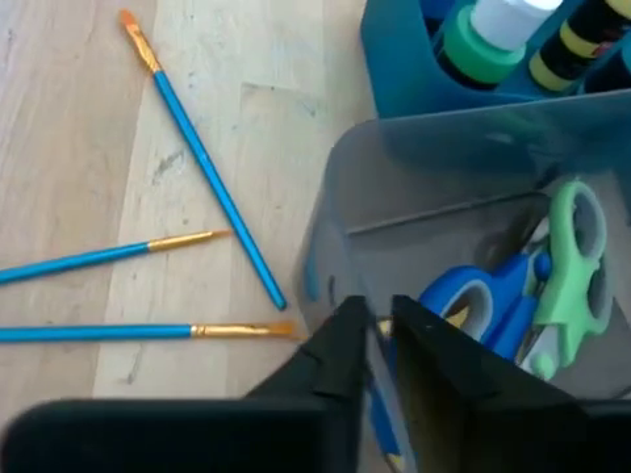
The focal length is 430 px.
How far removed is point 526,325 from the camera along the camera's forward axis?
0.170 meters

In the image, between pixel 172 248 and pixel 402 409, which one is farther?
pixel 172 248

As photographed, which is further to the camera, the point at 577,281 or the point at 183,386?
the point at 577,281

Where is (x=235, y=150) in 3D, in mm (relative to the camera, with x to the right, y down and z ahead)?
(-39, -42, 210)

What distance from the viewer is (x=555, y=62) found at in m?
0.275

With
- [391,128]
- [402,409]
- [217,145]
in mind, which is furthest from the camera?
[217,145]

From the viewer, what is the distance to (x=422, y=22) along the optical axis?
7.22 inches

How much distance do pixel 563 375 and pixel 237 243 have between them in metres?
0.173

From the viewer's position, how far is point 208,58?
22.8cm

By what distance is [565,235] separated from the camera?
0.189m

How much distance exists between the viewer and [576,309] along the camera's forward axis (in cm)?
18.2

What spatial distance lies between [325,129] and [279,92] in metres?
0.032

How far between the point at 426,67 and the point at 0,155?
182 mm

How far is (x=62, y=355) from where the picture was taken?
0.519 ft

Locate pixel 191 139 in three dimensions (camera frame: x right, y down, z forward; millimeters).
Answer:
(-58, -45, 202)

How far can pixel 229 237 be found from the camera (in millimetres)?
192

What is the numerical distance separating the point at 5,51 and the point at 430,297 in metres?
0.215
